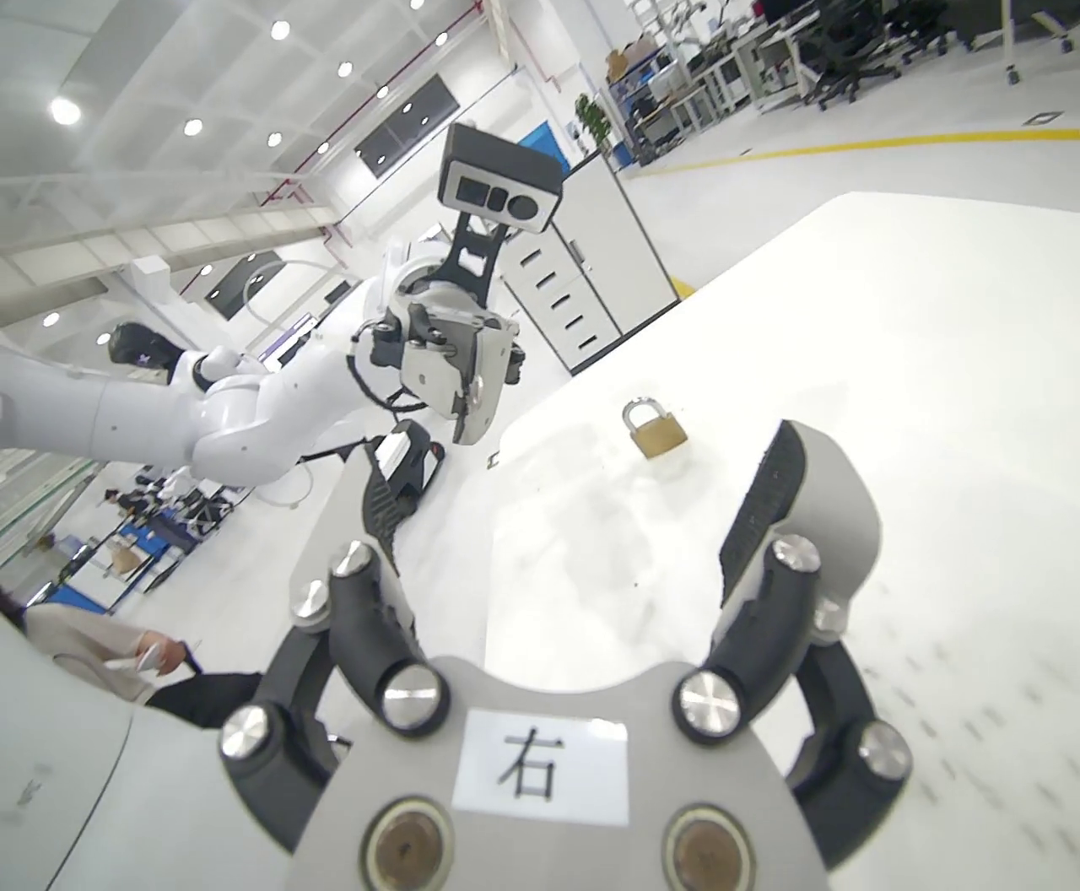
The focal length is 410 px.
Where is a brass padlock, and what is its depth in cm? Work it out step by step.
Position in the image: (658, 434)
Edges: (632, 438), (669, 413)
Apparent span = √((669 - 632)² + (438 - 413)²) = 45 px
Real span ≈ 4.1 cm
Distance = focal length × real span / apparent span = 410 × 4.1 / 45 = 37.4 cm
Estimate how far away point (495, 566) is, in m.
0.42
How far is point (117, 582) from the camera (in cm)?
361.8
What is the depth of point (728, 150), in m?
3.87
